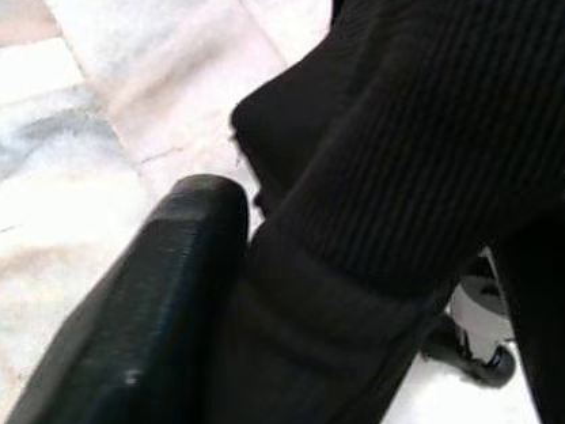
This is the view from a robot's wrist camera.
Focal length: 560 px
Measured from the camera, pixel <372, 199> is six centimetres away.
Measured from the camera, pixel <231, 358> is seven centimetres away.
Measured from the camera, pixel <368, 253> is six centimetres away.
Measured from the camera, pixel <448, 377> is seventy-five centimetres away.
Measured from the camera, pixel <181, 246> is eight centimetres away.
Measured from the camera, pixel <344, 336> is seven centimetres away.
